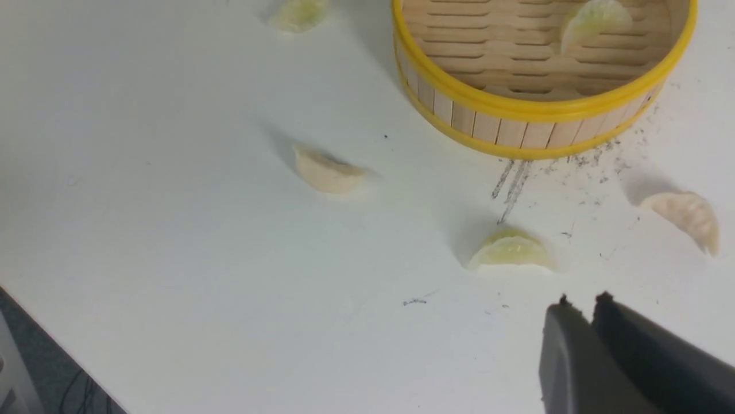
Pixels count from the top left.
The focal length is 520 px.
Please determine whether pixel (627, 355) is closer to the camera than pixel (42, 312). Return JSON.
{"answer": true}
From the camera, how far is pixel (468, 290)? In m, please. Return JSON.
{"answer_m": 0.379}
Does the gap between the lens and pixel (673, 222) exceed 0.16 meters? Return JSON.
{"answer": true}
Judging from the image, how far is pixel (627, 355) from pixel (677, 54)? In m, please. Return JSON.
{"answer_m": 0.347}
